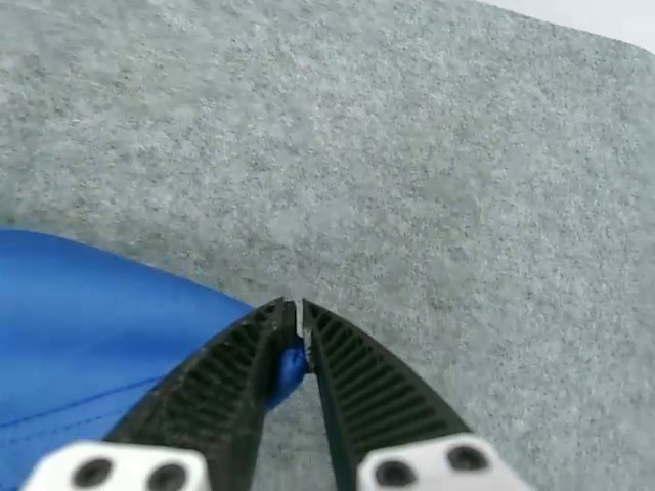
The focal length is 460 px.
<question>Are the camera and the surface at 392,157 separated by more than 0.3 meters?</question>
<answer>No.</answer>
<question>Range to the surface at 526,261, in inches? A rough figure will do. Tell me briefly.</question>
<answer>Along the camera's viewing axis, the surface at 526,261 is 10 inches out.</answer>
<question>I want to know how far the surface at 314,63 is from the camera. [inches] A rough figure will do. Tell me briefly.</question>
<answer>The range from the camera to the surface at 314,63 is 9 inches.</answer>
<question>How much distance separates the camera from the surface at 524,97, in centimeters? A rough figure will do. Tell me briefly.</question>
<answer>In camera coordinates, the surface at 524,97 has a depth of 28 centimeters.</answer>
